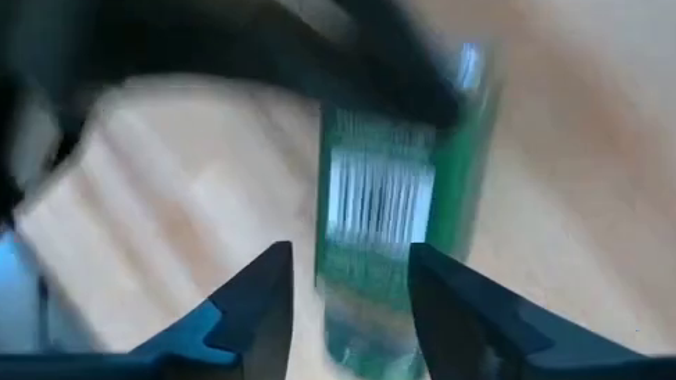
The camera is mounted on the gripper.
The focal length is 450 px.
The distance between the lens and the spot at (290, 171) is 188 millimetres.
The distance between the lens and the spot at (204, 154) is 207 millimetres.
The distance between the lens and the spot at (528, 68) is 134 millimetres.
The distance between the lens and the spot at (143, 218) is 247 millimetres.
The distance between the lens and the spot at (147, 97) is 212 millimetres.
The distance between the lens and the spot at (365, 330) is 141 millimetres.
